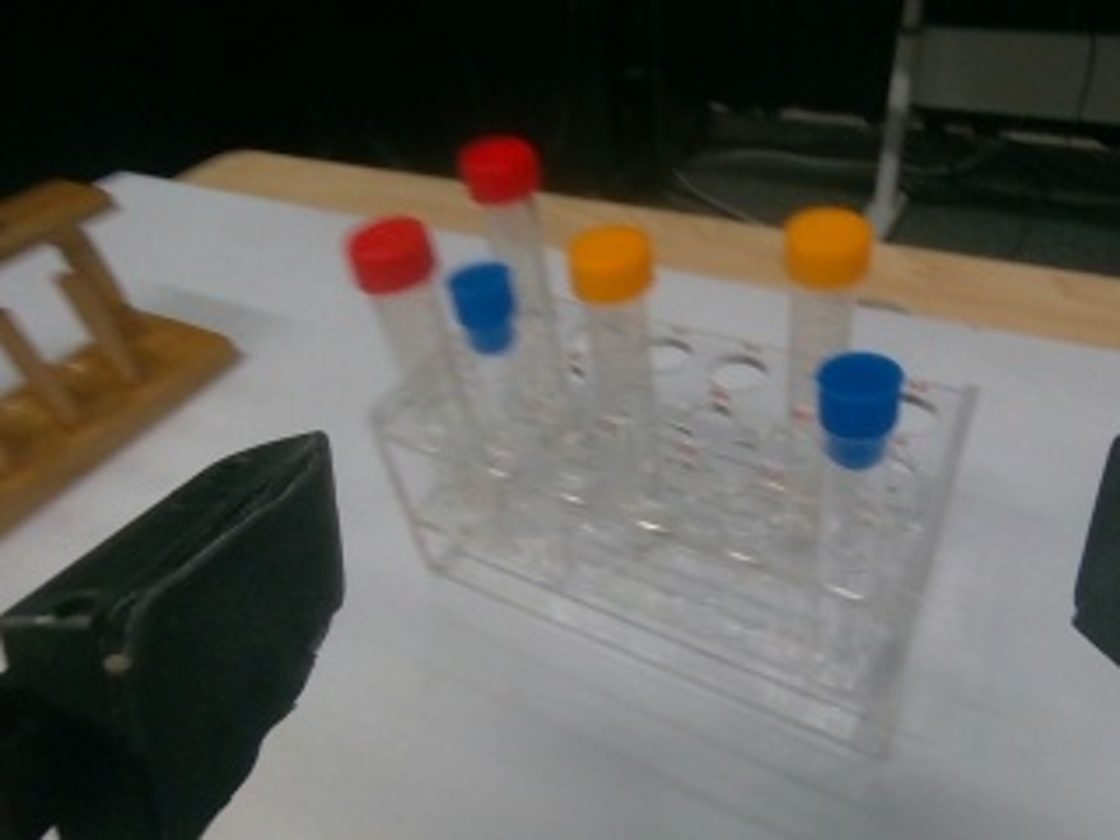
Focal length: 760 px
Assuming x increases rightward, does the cap near (827, 232) have a larger x-coordinate than the image's centre pixel?
Yes
The cap near (827, 232) would vanish from the frame earliest under a pan in which direction, right or left?
Left
A vertical line starts at the photo's centre and slides sideways. To cross the wooden tube rack near (19, 446) before reaching a side edge, which way should it slide, right or left?
Left
